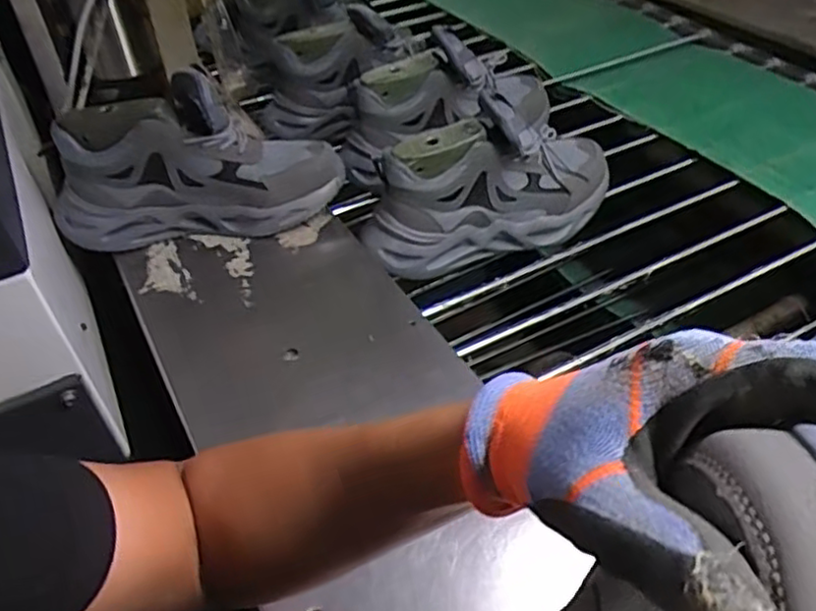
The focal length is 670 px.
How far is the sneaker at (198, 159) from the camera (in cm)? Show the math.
Edge pixels: (55, 199), (344, 170)
Real size parallel to the image plane ≈ 31.9 cm
Apparent size = √((344 − 55)² + (199 − 170)²) = 290 px
Distance from the camera = focal length × real size ÷ apparent size = 670 × 31.9 ÷ 290 = 73.7 cm
